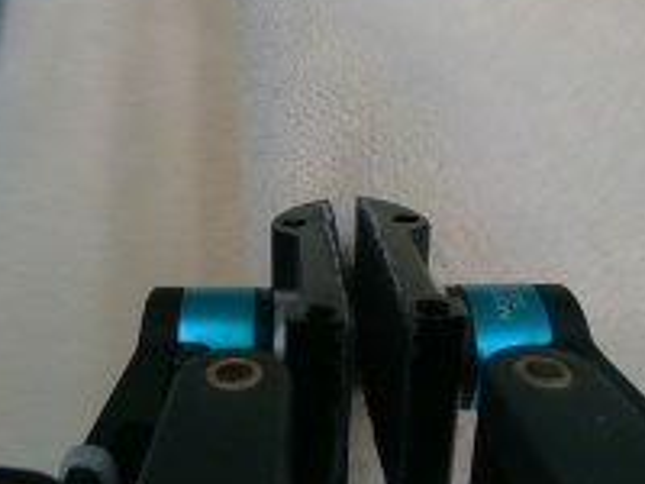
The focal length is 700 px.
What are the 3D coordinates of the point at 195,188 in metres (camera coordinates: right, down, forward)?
(-0.031, -0.013, 0.165)

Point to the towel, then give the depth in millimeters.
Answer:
(633,91), 183 millimeters

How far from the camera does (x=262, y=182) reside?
147 mm

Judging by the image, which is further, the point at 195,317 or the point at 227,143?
the point at 227,143

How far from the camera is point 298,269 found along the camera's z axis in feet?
0.30

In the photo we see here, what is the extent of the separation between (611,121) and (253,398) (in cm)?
14.4

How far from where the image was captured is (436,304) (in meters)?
0.08

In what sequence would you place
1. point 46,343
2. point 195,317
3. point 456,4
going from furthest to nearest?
1. point 456,4
2. point 46,343
3. point 195,317

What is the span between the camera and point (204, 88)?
0.577ft

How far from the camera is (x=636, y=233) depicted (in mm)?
167

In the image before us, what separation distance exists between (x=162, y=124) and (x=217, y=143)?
0.01 metres

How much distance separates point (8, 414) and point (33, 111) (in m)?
0.07

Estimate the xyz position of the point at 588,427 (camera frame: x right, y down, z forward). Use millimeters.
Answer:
(23, 16, 64)

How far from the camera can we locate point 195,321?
3.37 inches

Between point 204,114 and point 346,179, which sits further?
point 204,114

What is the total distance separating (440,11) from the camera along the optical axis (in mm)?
183

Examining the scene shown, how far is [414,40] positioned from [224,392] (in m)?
0.13

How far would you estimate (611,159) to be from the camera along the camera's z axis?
0.17m
